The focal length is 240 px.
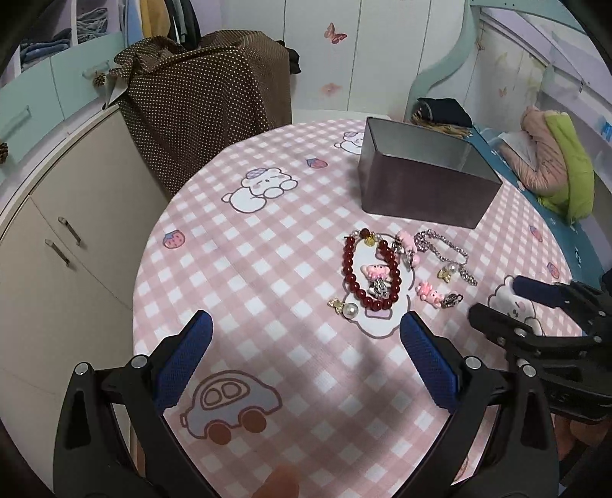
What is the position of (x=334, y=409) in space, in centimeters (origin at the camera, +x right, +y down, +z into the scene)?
(1.7, 10.1, 12.0)

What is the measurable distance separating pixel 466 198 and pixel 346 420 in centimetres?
21.8

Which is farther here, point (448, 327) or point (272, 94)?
point (272, 94)

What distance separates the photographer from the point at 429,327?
154 mm

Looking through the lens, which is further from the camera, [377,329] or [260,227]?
[260,227]

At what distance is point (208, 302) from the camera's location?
0.534 ft

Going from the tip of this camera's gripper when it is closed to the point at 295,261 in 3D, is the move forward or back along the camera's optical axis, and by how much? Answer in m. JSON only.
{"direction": "forward", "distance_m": 0.059}

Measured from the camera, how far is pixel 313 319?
6.26 inches

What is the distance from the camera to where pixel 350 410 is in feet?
0.391

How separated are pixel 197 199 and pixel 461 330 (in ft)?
0.934

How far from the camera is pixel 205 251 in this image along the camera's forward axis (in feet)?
0.630

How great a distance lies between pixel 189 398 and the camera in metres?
0.116

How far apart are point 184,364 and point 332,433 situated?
0.099 meters

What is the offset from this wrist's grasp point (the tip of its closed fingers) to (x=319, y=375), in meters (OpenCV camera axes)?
(0.008, 0.048, 0.004)

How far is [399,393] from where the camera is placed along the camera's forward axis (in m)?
0.124

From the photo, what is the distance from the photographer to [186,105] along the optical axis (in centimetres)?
54.4

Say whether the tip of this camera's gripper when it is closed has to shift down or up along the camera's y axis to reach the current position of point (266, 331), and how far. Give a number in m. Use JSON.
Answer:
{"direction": "down", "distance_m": 0.023}

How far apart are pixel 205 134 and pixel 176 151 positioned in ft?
0.494

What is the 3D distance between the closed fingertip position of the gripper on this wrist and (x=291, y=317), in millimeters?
34

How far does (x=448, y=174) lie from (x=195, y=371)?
25.3 cm

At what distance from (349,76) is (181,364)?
144.8 centimetres

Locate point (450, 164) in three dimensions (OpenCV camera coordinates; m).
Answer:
(0.189, -0.108, 0.254)

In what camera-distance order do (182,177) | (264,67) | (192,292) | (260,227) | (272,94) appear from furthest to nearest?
(182,177)
(272,94)
(264,67)
(260,227)
(192,292)

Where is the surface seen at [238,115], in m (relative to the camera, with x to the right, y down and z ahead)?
(-0.191, -0.362, 0.563)

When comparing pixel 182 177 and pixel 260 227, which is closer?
pixel 260 227

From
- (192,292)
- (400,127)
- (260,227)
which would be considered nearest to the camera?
(192,292)

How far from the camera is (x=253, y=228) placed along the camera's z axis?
0.692ft
